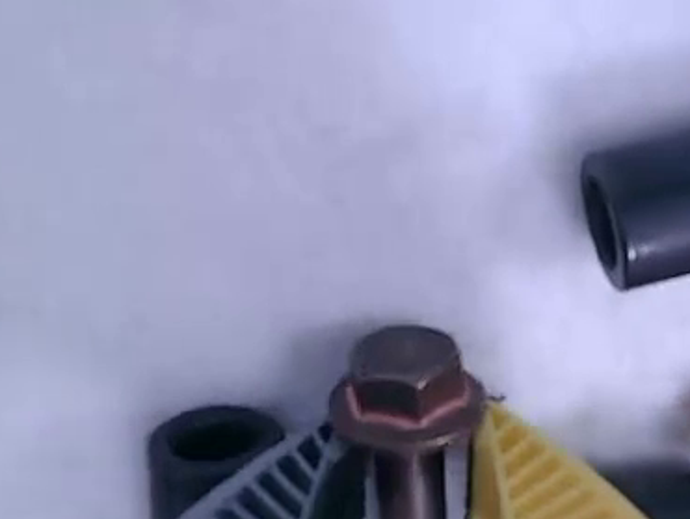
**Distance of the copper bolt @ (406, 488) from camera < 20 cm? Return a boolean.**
true

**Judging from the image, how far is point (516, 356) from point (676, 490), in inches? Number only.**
1.2

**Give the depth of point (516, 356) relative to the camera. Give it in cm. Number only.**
12.2

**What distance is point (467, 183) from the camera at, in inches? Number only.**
4.5

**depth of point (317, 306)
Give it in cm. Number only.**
12.0

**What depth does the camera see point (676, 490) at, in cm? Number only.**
11.4

